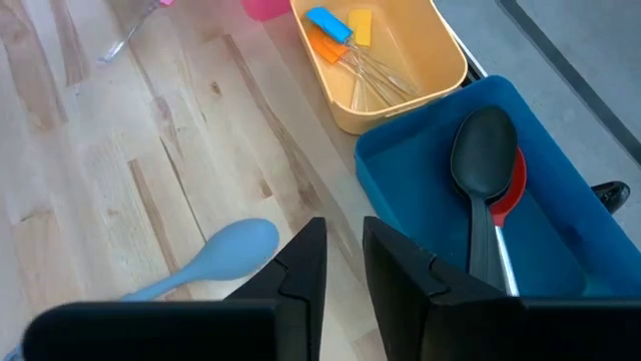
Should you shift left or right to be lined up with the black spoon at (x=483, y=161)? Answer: right
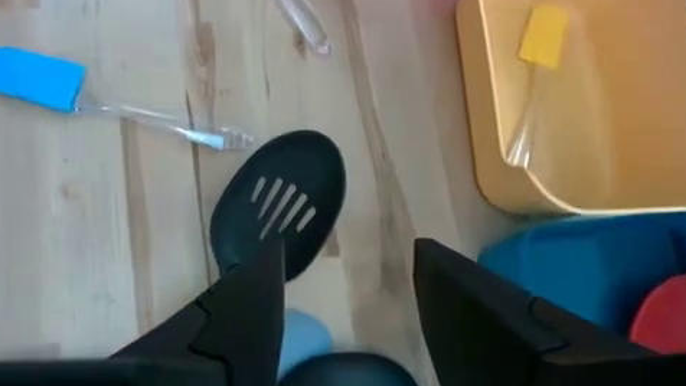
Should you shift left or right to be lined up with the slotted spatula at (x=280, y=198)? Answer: left
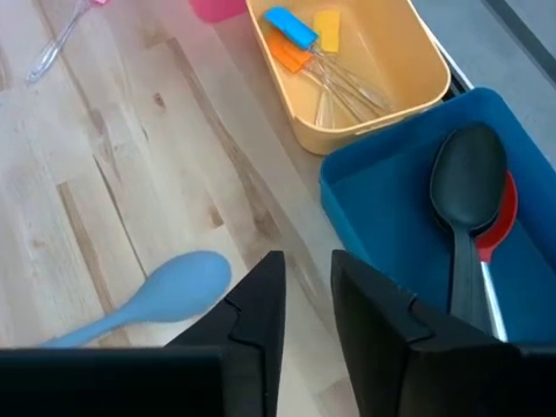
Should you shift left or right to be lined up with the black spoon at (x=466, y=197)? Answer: right
